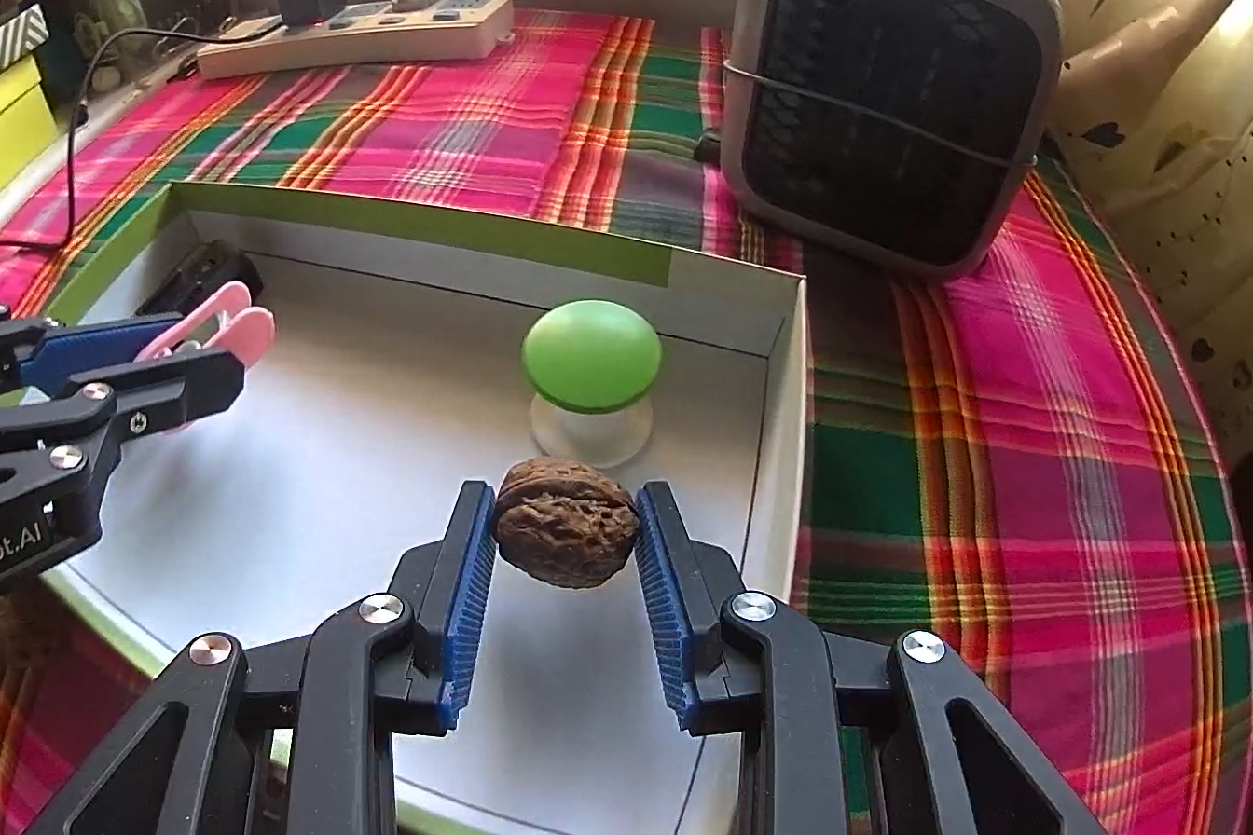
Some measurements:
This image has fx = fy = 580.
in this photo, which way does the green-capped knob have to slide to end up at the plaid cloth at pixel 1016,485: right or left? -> Right
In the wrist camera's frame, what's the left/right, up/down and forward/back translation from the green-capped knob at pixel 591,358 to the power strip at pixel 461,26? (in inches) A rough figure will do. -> 3 inches left / 8 inches up / 7 inches forward
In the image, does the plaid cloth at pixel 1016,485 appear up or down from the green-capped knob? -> Down
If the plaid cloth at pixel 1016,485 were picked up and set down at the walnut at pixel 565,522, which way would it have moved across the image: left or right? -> Left
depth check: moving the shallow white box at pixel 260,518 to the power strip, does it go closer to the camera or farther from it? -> Farther
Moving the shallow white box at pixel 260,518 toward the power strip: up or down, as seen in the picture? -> Up
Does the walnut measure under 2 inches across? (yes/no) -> Yes
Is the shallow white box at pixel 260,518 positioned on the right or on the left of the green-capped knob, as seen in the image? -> Left
